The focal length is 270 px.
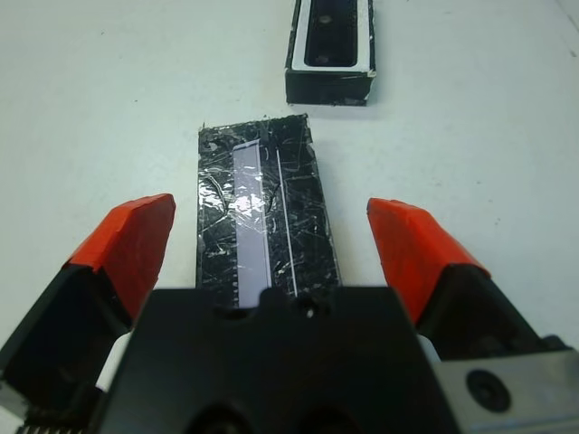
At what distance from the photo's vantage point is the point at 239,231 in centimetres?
11.1

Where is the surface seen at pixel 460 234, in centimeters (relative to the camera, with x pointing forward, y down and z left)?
(12.8, 0.3, -8.9)

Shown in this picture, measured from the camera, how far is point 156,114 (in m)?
0.17

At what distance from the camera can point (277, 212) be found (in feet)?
0.37

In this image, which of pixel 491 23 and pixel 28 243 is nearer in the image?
pixel 28 243

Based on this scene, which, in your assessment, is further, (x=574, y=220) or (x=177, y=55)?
(x=177, y=55)

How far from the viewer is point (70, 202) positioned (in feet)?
0.47

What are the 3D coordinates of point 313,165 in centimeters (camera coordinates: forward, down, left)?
(12.2, -2.8, -1.8)

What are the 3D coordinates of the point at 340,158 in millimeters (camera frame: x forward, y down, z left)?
(148, -37, -37)

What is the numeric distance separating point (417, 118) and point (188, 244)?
147 millimetres

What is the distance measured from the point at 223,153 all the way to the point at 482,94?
0.543ft

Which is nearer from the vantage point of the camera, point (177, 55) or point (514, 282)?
point (514, 282)

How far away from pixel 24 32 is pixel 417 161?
307 mm

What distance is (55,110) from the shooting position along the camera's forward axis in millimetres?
170

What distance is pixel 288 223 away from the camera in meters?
0.11

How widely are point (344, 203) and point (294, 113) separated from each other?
67 millimetres

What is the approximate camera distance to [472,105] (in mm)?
163

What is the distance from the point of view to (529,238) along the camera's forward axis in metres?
0.13

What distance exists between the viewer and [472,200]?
0.14m

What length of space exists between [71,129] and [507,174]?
9.79 inches

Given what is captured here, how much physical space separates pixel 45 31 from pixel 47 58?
39 mm
